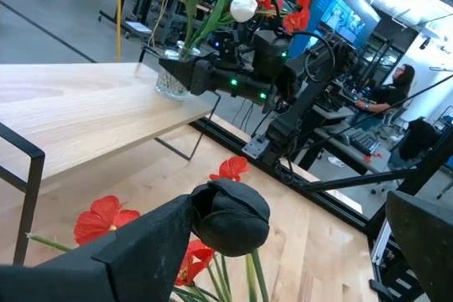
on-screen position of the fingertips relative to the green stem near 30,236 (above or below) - above
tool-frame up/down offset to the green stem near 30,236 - 4.3 inches down
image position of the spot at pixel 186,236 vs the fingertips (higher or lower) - lower
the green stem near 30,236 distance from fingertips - 11.3 inches
